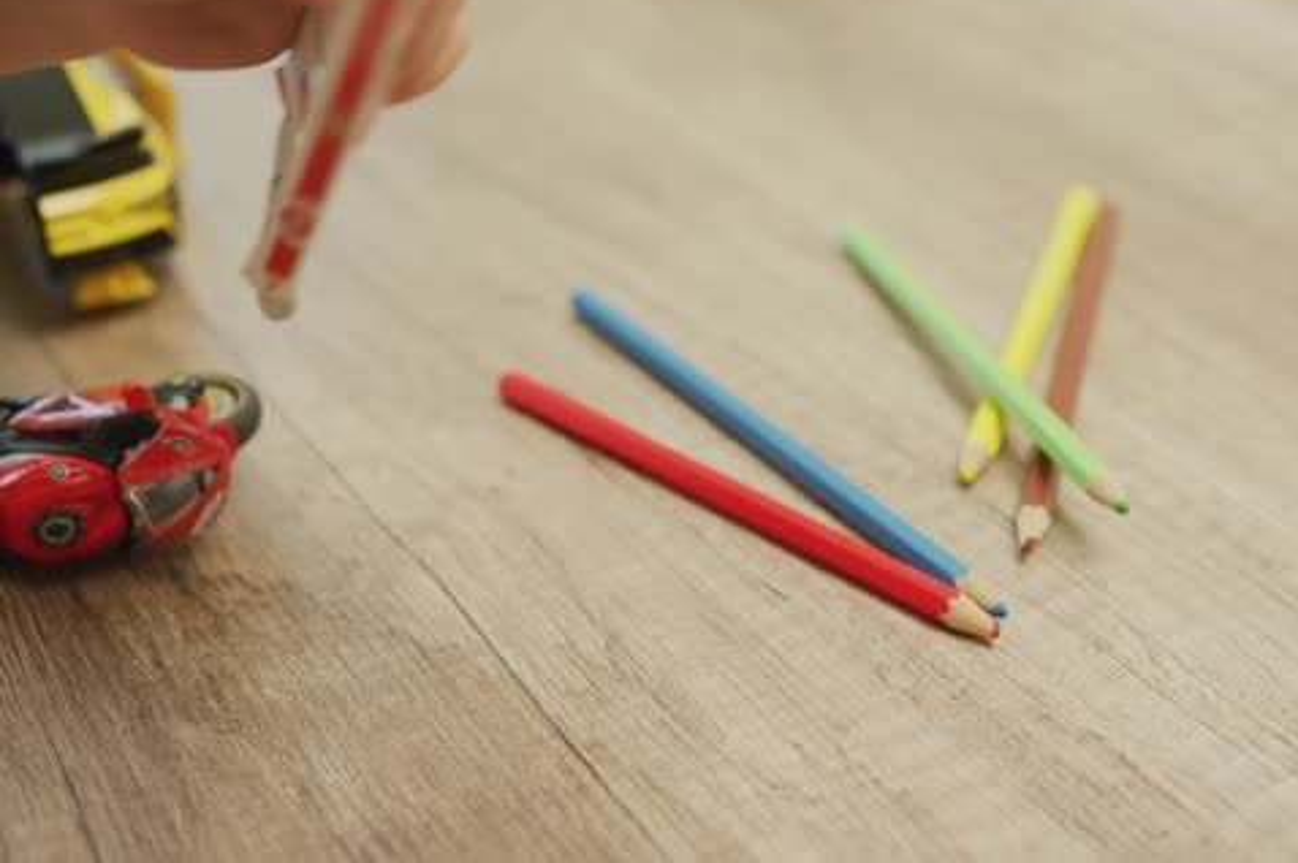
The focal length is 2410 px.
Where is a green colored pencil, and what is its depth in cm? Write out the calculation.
Position in the image: (984, 370)
Edges: (845, 232), (1128, 511)
Apparent size = √((1128 - 845)² + (511 - 232)²) = 397 px
True size ≈ 11.6 cm
Distance from the camera = focal length · true size / apparent size = 2410 · 11.6 / 397 = 70.4 cm
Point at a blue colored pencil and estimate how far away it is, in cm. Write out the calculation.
Position in the image: (780, 449)
Edges: (574, 297), (1003, 611)
Apparent size = √((1003 - 574)² + (611 - 297)²) = 532 px
True size ≈ 14.8 cm
Distance from the camera = focal length · true size / apparent size = 2410 · 14.8 / 532 = 67.0 cm
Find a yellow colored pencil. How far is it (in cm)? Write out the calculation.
Position in the image: (1033, 324)
Edges: (965, 484), (1087, 188)
Apparent size = √((1087 - 965)² + (484 - 188)²) = 320 px
True size ≈ 9.9 cm
Distance from the camera = focal length · true size / apparent size = 2410 · 9.9 / 320 = 74.6 cm
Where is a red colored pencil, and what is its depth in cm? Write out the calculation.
Position in the image: (750, 508)
Edges: (501, 384), (1000, 633)
Apparent size = √((1000 - 501)² + (633 - 384)²) = 558 px
True size ≈ 15.1 cm
Distance from the camera = focal length · true size / apparent size = 2410 · 15.1 / 558 = 65.2 cm
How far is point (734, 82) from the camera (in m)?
0.878
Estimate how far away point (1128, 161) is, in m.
0.835
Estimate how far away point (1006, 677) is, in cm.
61.1
